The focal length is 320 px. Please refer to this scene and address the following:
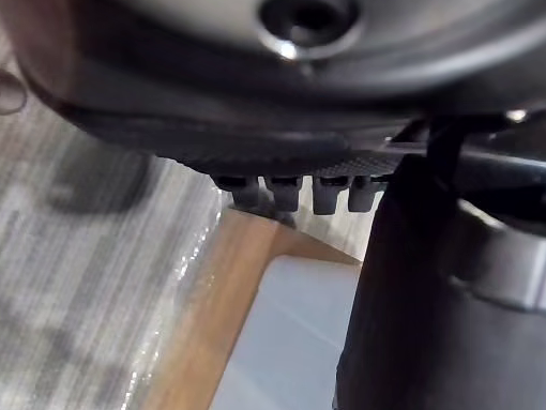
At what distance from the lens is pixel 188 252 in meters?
0.752

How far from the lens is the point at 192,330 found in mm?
713

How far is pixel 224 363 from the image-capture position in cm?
60.3

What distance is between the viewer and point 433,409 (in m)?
0.046

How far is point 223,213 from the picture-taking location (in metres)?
0.766

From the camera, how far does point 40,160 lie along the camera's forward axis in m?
0.576

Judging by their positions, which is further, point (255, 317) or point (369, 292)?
point (255, 317)

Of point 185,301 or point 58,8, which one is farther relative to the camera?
point 185,301

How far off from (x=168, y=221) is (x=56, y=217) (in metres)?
0.192

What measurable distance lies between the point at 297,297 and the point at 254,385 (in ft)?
0.549

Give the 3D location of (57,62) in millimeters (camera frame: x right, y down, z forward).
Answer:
(-32, -21, 53)

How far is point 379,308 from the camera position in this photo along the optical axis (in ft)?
0.185

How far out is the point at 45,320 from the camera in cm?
60.1

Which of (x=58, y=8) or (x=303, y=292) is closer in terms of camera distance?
(x=58, y=8)

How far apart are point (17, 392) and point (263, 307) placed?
1.516ft

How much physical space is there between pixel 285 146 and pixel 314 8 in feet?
0.079

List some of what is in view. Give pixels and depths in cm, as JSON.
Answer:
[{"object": "bin wall", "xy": [282, 378], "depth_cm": 47.1}]

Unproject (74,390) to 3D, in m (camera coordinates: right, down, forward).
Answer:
(-0.388, 0.364, 0.640)
